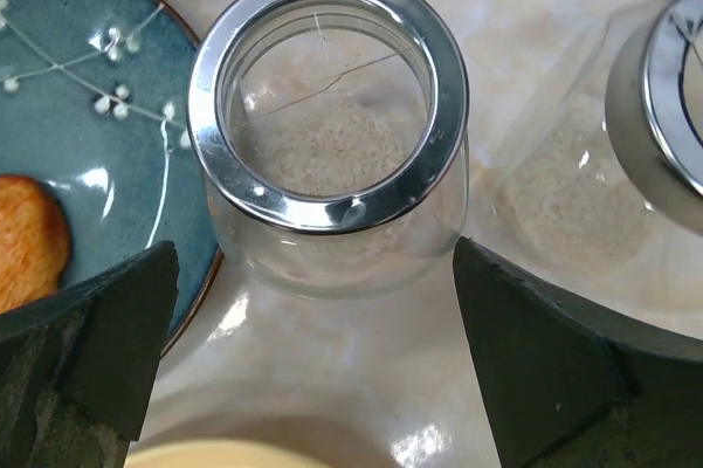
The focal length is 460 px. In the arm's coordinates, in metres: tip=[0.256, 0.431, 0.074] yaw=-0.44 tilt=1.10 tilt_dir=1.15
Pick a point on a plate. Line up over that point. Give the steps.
Plate: at (75, 59)
Spot straight below the gripper: (317, 253)
Gap right in the picture: about -0.120 m
Gap up in the picture: about 0.097 m
Picture right, in the arm's axes = (cos(yaw), sin(yaw)) = (cos(-0.44), sin(-0.44)) = (0.905, -0.426)
Picture up, in the arm's axes = (-sin(yaw), cos(yaw)) = (0.426, 0.905)
Move = gap right * picture right + gap up * picture up = -0.120 * (0.905, -0.426) + 0.097 * (0.426, 0.905) = (-0.067, 0.139) m
Target = tip + move = (0.256, 0.431) + (-0.067, 0.139) = (0.189, 0.570) m
Distance to move = sqrt((-0.067)^2 + 0.139^2) = 0.154 m
Lined up already (within 0.02 m)? 0.154 >= 0.02, so no
